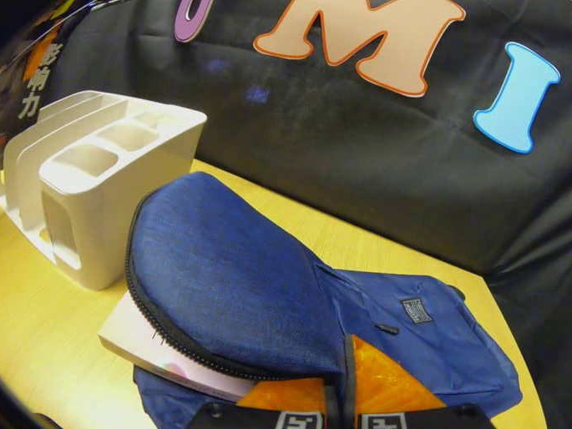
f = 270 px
Let me check the distance from the surface at x=550, y=208 to the surface at x=473, y=191. No need to be exact.
=> 25 cm
Tell me how far into the scene the surface at x=473, y=191 sits, measured from the camera. No need to be exact.
=> 48 cm
What is the distance between the camera and the surface at x=550, y=208? No need to be exact.
=> 42 cm
please estimate depth for the surface at x=282, y=172
No need to be exact.
=> 61 cm
